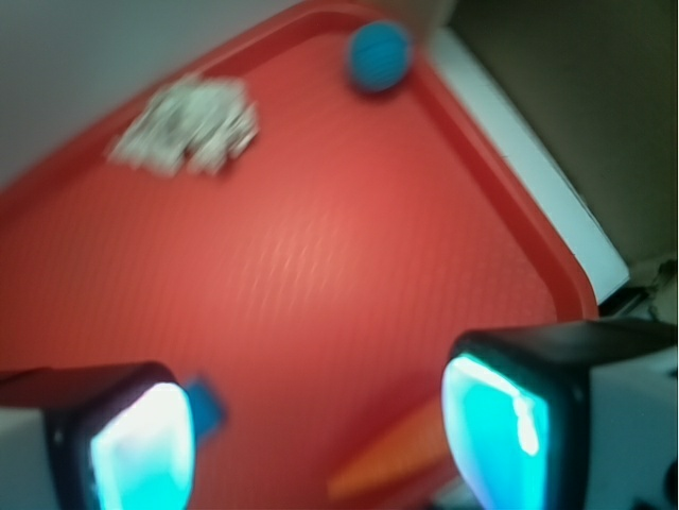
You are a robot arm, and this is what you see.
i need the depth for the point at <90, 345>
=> Roughly 214 mm
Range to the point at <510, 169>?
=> Roughly 214 mm
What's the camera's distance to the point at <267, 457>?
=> Roughly 204 mm
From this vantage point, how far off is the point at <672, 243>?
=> Roughly 187 mm
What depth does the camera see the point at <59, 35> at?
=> Roughly 176 mm
